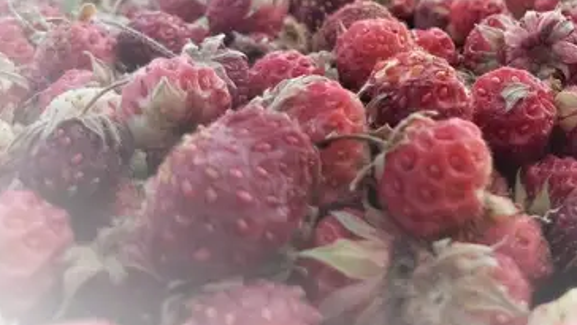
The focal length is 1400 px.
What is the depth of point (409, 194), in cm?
12.8
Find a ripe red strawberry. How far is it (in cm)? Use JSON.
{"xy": [229, 195], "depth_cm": 12.5}
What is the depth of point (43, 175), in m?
0.141
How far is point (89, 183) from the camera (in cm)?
14.1
